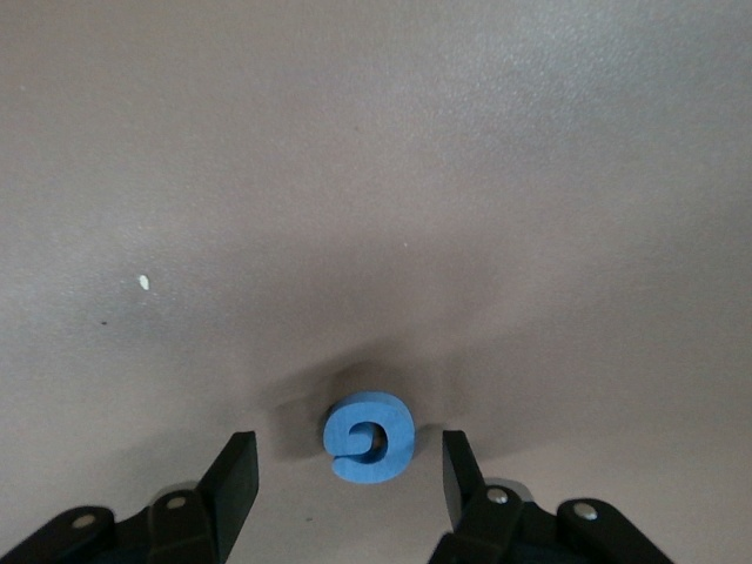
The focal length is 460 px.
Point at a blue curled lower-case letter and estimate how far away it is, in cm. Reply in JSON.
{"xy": [370, 437], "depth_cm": 15.7}
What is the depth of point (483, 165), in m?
0.14
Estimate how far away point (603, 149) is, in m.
0.14
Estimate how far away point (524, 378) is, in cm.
15.6
